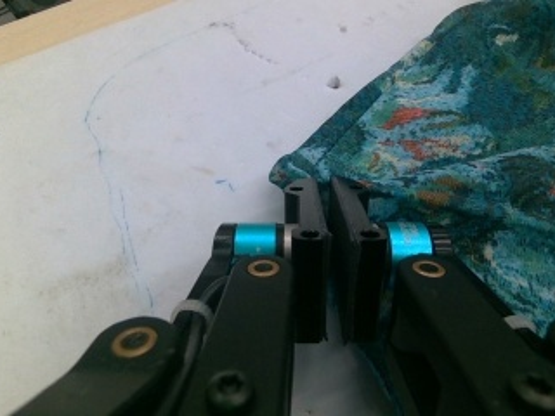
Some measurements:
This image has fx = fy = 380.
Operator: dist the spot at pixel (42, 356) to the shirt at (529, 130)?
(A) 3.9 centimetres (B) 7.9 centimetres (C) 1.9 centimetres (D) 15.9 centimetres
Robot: D
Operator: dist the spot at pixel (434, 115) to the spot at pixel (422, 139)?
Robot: 1.1 centimetres.
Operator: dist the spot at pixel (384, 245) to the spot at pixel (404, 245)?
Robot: 0.7 centimetres.
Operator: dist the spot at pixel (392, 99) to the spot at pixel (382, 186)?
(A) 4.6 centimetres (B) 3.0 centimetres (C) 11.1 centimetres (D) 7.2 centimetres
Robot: A
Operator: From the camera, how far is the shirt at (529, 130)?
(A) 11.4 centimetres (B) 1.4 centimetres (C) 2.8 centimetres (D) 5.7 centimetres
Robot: A
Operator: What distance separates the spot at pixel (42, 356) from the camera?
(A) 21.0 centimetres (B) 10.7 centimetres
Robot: B
